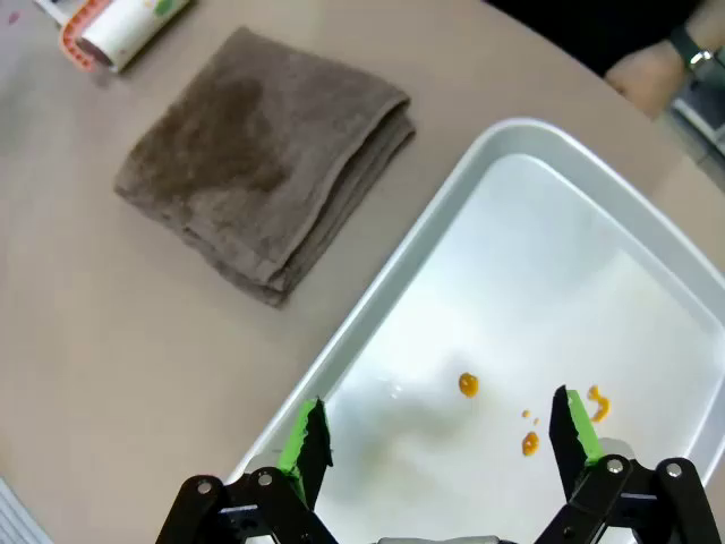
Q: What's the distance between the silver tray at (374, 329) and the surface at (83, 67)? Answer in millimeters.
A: 302 mm
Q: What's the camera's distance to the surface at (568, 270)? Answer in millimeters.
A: 248 mm
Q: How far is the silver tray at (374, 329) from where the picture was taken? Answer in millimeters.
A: 243 mm
